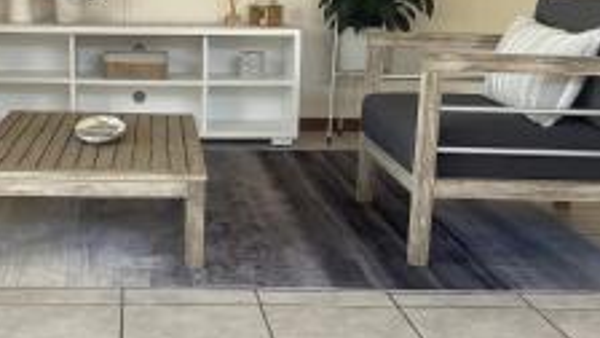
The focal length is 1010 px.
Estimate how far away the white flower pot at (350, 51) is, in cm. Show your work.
Opposite edges: (351, 30), (351, 72)
Physical span ~ 21.1 cm
Span in pixels = 72 - 30 = 42 px
Distance = focal length * physical span / span in pixels = 1010 * 21.1 / 42 = 507.4 cm
